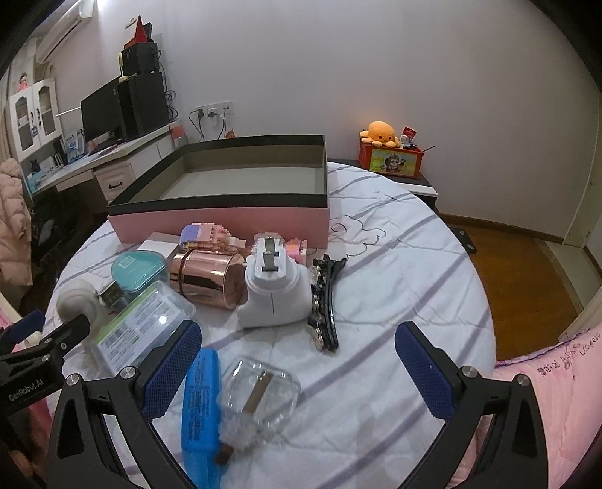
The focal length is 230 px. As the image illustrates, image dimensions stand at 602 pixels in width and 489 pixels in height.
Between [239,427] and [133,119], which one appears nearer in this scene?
[239,427]

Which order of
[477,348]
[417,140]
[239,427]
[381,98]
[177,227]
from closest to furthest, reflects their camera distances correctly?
[239,427] < [477,348] < [177,227] < [381,98] < [417,140]

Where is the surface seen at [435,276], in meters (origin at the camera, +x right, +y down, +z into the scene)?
(0.135, 0.018, 0.196)

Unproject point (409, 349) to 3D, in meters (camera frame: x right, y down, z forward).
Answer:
(0.050, 0.041, 0.088)

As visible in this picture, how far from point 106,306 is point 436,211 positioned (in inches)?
53.18

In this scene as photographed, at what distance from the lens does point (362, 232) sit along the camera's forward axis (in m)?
0.25

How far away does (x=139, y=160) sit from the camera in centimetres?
87.9

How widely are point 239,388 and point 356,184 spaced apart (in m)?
0.31

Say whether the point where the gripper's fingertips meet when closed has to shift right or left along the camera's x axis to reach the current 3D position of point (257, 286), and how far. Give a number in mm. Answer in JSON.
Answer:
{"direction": "left", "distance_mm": 26}

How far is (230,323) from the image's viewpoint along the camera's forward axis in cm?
17.3

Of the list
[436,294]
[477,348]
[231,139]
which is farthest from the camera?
[231,139]

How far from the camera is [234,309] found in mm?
183

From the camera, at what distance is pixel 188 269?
6.56 inches

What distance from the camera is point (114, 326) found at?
0.13 metres

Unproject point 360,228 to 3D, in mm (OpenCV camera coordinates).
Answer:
(72, -33, 254)

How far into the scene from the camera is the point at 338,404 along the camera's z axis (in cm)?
12.3

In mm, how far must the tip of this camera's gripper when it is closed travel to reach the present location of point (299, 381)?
45

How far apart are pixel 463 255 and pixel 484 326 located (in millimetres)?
98

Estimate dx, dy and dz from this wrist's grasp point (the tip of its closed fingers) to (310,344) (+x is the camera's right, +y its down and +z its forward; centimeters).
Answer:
(0.9, 2.6, 2.8)

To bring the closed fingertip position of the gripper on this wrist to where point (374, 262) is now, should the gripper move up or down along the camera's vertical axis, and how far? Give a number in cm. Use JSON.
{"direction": "up", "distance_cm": 3.2}

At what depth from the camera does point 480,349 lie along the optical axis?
5.35 inches

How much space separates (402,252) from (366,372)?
13.4 centimetres

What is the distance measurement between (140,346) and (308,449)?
12.6 cm

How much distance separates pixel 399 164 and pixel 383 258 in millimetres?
1071

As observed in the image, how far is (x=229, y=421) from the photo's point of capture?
0.11 m

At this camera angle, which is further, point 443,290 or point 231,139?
point 231,139

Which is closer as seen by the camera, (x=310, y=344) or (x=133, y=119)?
(x=310, y=344)
